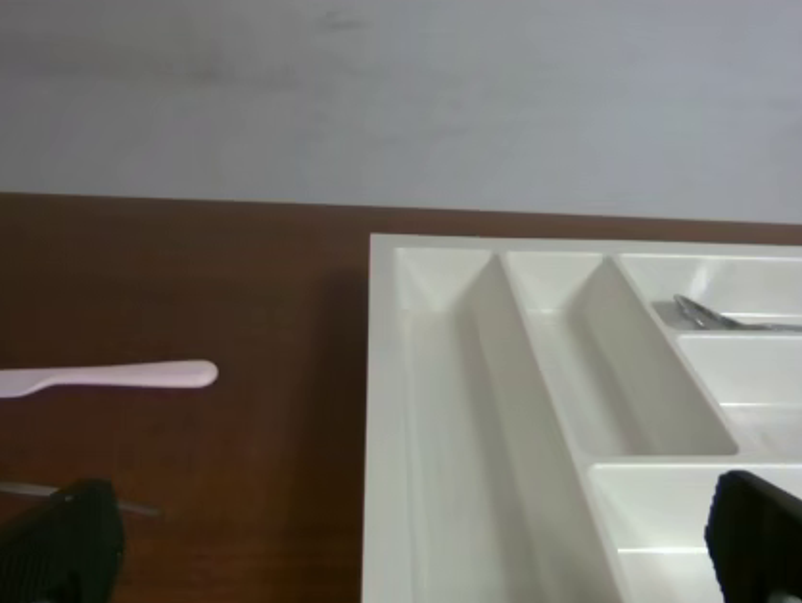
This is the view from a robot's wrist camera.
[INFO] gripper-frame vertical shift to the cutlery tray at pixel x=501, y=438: 17 centimetres down
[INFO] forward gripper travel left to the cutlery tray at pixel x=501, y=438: 22 centimetres
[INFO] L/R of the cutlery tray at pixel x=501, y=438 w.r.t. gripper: Right
